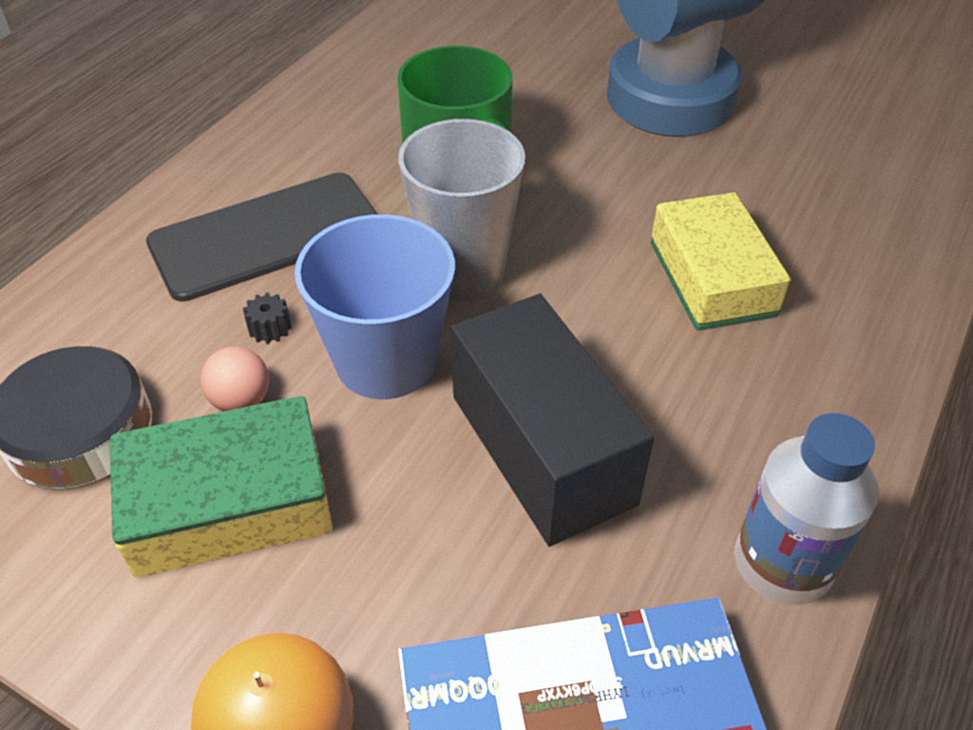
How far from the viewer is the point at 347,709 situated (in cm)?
42.0

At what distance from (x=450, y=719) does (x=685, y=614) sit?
0.126 metres

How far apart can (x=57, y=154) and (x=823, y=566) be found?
1694 mm

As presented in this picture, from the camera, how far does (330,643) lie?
48.4 cm

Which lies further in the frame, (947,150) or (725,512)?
(947,150)

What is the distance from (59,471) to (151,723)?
153 mm

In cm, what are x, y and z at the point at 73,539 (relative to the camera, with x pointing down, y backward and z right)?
(9.5, -52.4, -22.6)

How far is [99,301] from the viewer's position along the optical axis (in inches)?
25.37

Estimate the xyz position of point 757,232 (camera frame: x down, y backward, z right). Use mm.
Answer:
(-88, -638, 181)

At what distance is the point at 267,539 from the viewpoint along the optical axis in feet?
1.681

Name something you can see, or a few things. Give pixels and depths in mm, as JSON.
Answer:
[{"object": "ball", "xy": [234, 378], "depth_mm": 554}]

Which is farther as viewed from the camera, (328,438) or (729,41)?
(729,41)

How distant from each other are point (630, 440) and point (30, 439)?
1.065ft

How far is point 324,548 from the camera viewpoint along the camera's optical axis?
1.707ft

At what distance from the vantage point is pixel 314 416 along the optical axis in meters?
0.580

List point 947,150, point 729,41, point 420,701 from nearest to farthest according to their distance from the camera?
point 420,701 → point 947,150 → point 729,41

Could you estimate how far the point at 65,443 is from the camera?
0.523 metres

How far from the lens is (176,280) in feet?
2.120
